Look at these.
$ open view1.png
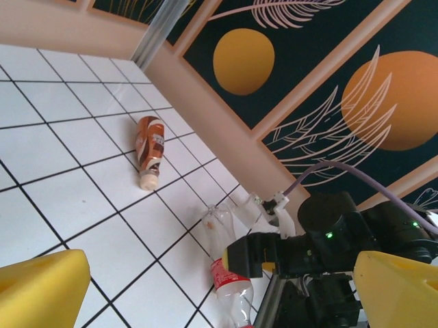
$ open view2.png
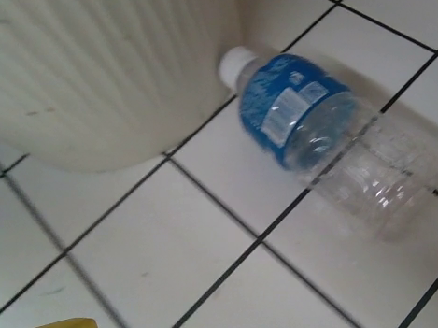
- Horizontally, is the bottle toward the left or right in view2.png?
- Right
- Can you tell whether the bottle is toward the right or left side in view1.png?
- Left
